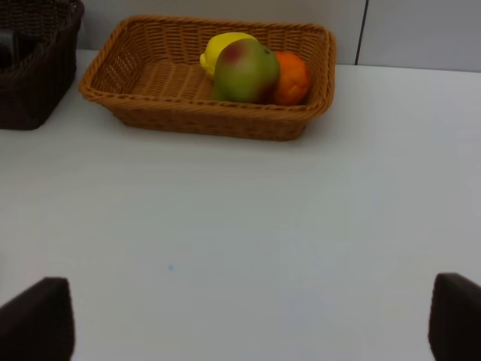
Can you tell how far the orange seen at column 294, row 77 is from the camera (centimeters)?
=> 56.4 centimeters
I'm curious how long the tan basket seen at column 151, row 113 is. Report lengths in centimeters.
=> 30.2 centimeters
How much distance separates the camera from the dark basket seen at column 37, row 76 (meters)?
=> 0.558 meters
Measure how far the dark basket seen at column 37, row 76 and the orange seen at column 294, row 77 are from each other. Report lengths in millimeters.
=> 310 millimeters
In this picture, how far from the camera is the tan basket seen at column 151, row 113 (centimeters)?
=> 55.3 centimeters
